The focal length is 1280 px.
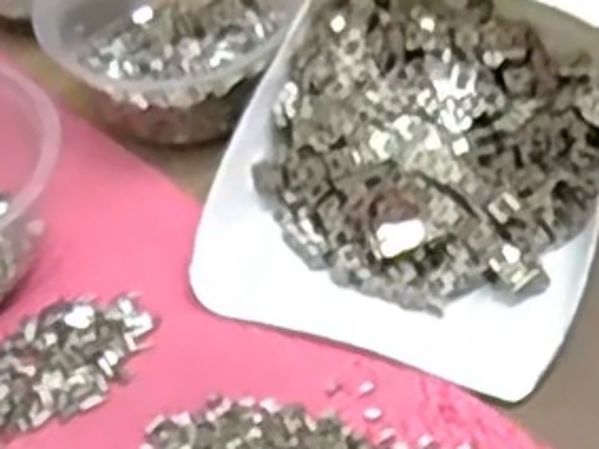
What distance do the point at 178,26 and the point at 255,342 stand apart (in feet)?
0.596

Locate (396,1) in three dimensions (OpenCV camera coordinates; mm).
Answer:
(43, -97, 561)

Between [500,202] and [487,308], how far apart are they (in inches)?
1.73

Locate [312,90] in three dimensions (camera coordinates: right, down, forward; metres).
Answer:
(0.006, -0.057, 0.546)

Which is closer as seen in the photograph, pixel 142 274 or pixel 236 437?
pixel 236 437

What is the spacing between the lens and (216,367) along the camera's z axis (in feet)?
1.607

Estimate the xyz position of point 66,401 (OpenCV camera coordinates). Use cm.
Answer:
(-8.6, 6.6, 48.1)

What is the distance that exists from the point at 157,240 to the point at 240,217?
35mm

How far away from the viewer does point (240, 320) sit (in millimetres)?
505

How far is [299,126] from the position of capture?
539mm

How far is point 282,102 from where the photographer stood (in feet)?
1.793

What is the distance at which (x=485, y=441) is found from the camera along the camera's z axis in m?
0.459

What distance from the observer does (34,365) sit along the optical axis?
490 millimetres

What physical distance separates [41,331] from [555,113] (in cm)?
23.0

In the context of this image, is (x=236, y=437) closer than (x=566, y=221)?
Yes

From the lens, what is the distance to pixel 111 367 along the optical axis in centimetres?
49.2

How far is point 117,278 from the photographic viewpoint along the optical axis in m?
0.520

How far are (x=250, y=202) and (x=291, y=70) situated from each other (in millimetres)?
61

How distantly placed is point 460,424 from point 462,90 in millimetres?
145

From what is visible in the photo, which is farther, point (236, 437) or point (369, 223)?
point (369, 223)

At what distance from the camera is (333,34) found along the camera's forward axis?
55.8 cm
